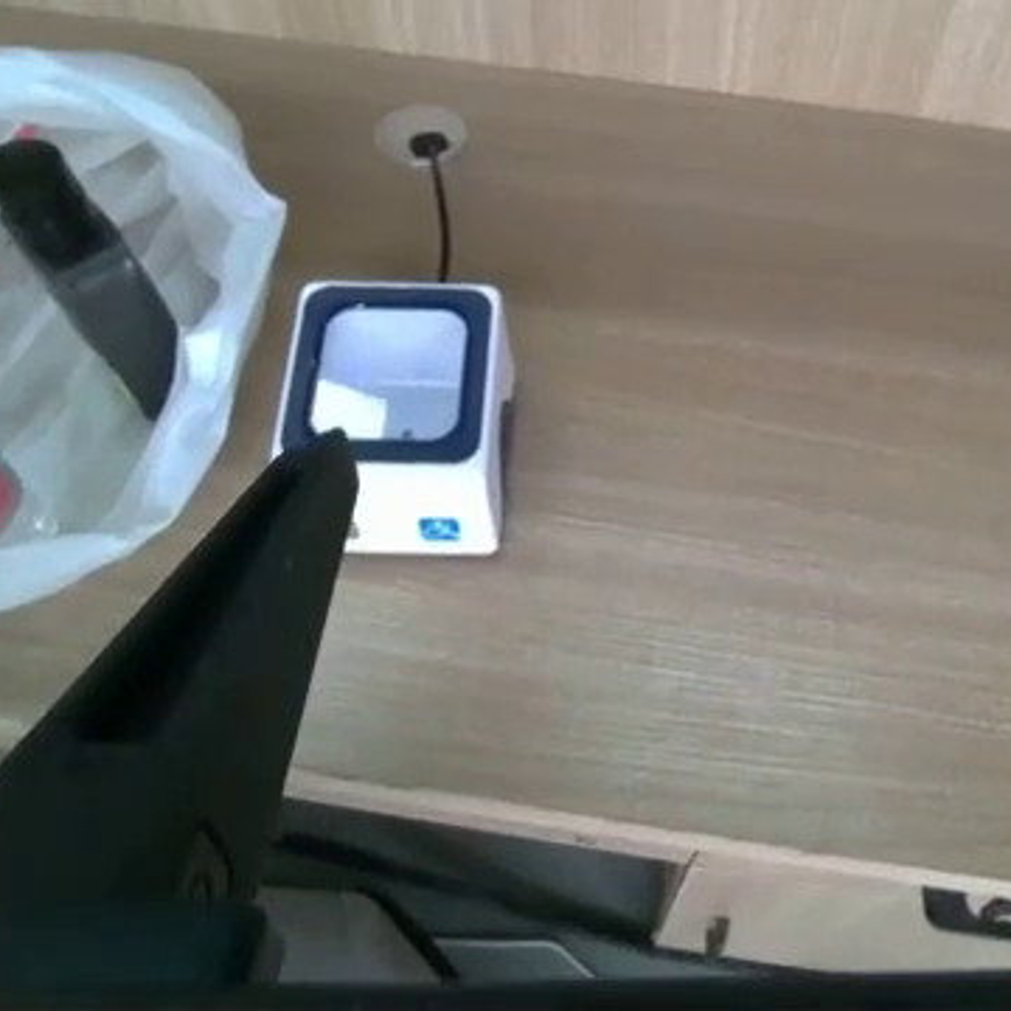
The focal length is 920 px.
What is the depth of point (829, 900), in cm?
57.6
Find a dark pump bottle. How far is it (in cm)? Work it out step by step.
Location: (108, 293)
Opposite edges: (49, 285), (121, 236)
Span in the image = sqrt((121 - 49)**2 + (285 - 236)**2) = 87 px
Real span ~ 3.6 cm
Distance = focal length * real span / span in the image = 920 * 3.6 / 87 = 38.1 cm
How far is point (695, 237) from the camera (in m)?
0.55
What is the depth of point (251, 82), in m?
0.60
